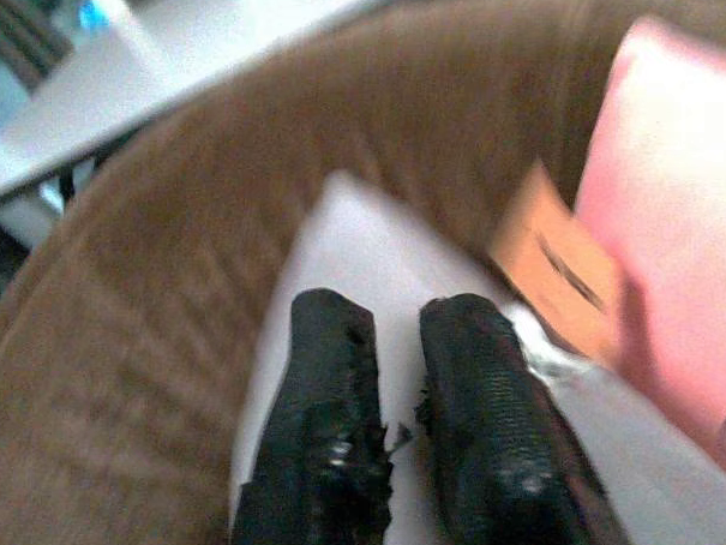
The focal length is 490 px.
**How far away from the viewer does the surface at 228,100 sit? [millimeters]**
469

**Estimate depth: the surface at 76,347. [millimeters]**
465

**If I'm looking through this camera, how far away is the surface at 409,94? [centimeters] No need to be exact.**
39

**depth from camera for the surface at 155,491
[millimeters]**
496

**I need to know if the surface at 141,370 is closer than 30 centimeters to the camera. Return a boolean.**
false

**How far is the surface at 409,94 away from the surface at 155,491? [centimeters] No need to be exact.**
46

